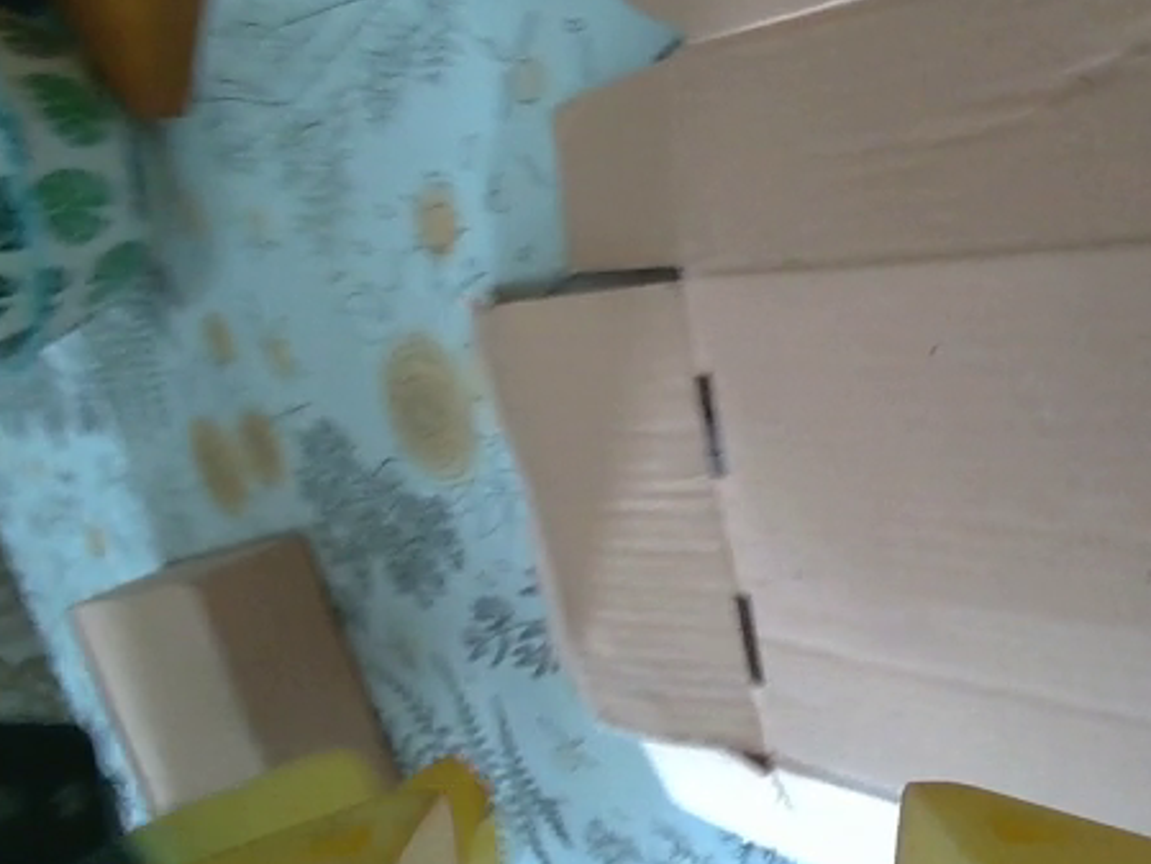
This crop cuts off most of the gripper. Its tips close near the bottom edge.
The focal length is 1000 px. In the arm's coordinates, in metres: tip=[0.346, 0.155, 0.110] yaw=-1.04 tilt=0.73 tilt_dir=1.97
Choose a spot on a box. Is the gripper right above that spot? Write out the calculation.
Box: at (1026, 457)
Where the gripper would land: (1043, 538)
Error right in the picture ≈ -0.004 m
Error up in the picture ≈ 0.013 m
Picture right, in the arm's axes = (cos(yaw), sin(yaw)) = (cos(-1.04), sin(-1.04)) = (0.506, -0.862)
Picture up, in the arm's axes = (-sin(yaw), cos(yaw)) = (0.862, 0.506)
Move = error right × picture right + error up × picture up = -0.004 × (0.506, -0.862) + 0.013 × (0.862, 0.506) = (0.009, 0.010) m
New position = tip + move = (0.346, 0.155) + (0.009, 0.010) = (0.355, 0.165) m
Distance to move = √(0.009² + 0.010²) = 0.013 m
Lined up (within 0.02 m)? 0.013 < 0.02, so yes
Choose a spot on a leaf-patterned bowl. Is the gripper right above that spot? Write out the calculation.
Leaf-patterned bowl: at (70, 201)
Where the gripper would land: (1043, 538)
Error right in the picture ≈ -0.276 m
Error up in the picture ≈ 0.040 m
Picture right, in the arm's axes = (cos(yaw), sin(yaw)) = (cos(-1.04), sin(-1.04)) = (0.506, -0.862)
Picture up, in the arm's axes = (-sin(yaw), cos(yaw)) = (0.862, 0.506)
Move = error right × picture right + error up × picture up = -0.276 × (0.506, -0.862) + 0.040 × (0.862, 0.506) = (-0.105, 0.258) m
New position = tip + move = (0.346, 0.155) + (-0.105, 0.258) = (0.241, 0.413) m
Distance to move = √((-0.105)² + 0.258²) = 0.279 m
Lined up (within 0.02 m)? 0.279 ≥ 0.02, so no
